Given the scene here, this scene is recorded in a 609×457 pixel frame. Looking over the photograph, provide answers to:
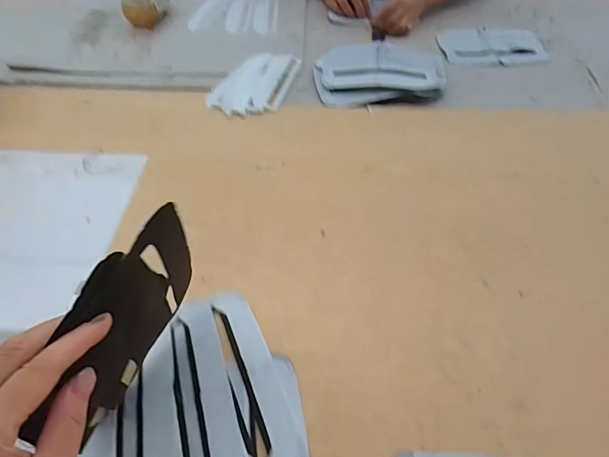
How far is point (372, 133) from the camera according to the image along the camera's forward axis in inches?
25.84

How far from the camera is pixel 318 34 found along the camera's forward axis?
835mm

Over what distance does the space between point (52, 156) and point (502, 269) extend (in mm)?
632

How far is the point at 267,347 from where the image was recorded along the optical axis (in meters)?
0.42

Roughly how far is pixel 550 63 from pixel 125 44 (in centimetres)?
79.5

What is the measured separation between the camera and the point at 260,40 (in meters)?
0.83

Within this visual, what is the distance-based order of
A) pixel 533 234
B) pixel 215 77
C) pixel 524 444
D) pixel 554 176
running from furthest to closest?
pixel 215 77 → pixel 554 176 → pixel 533 234 → pixel 524 444

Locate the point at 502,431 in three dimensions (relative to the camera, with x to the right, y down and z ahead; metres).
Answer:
(0.173, 0.178, 0.366)

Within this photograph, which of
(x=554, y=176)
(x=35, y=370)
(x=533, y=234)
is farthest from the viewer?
(x=554, y=176)

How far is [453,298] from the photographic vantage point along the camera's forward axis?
46.0 centimetres

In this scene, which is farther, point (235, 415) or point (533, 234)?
point (533, 234)

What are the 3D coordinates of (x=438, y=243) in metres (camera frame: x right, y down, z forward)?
(0.163, 0.018, 0.506)

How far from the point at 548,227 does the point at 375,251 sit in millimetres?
224

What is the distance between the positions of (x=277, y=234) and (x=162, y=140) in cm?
25.9

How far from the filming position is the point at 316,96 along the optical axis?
2.305ft

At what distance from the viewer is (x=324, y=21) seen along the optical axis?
2.838 ft

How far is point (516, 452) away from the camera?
35.2 cm

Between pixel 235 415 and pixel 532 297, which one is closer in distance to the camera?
pixel 235 415

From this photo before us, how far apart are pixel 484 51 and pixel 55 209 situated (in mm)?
769

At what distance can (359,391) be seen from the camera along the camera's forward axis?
1.282 feet

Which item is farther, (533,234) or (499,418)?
(533,234)

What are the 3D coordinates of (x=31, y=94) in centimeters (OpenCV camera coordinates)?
(-46.9, -23.1, 71.8)

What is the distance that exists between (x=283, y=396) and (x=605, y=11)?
101.4 centimetres
